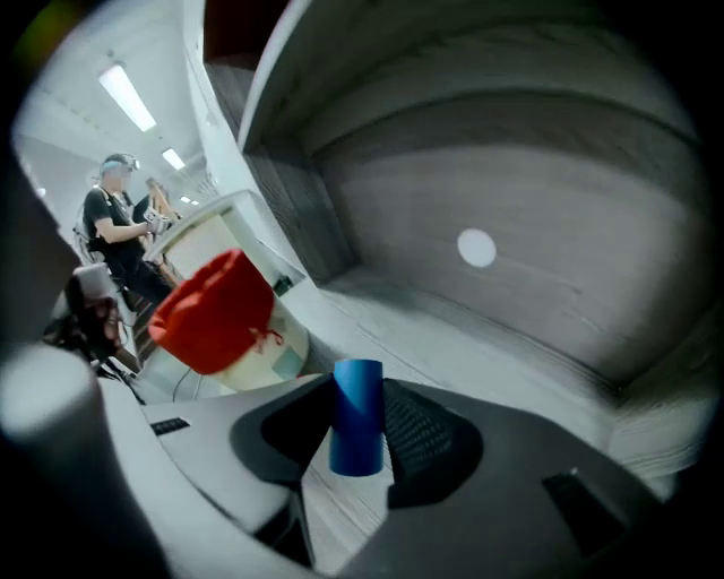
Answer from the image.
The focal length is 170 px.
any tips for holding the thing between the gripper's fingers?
grip it gently and evenly on both sides
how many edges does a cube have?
a cube has 12 edges.
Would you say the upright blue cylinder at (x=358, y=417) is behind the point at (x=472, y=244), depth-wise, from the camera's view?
Nope
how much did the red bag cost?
i can't tell its price from a photo.
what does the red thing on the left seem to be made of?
some kind of fabric
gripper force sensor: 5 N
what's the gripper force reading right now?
the gripper force sensor reads 5 N.
